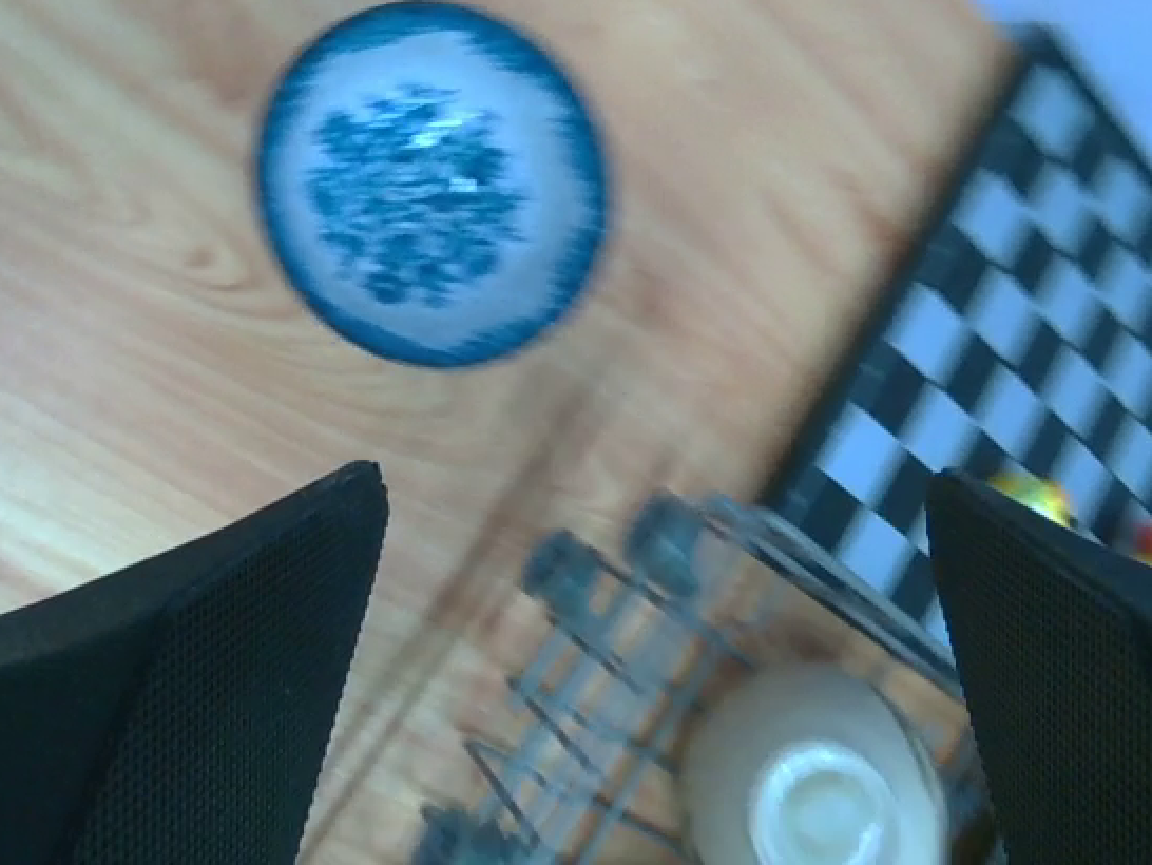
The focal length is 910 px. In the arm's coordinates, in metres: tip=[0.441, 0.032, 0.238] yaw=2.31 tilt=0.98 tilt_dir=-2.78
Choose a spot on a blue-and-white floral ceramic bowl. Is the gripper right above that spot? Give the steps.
Blue-and-white floral ceramic bowl: pixel (431, 146)
Where the gripper would land: (373, 414)
Error right in the image ≈ 0.016 m
Error up in the image ≈ 0.101 m
Image right, in the arm's axes = (cos(yaw), sin(yaw)) = (cos(2.31), sin(2.31)) = (-0.674, 0.739)
Image up, in the arm's axes = (-sin(yaw), cos(yaw)) = (-0.739, -0.674)
Move = error right × image right + error up × image up = 0.016 × (-0.674, 0.739) + 0.101 × (-0.739, -0.674) = (-0.085, -0.056) m
Goal = tip + move = (0.441, 0.032) + (-0.085, -0.056) = (0.356, -0.024) m
Length of the move = √((-0.085)² + (-0.056)²) = 0.102 m
Lined up (within 0.02 m)? 0.102 ≥ 0.02, so no
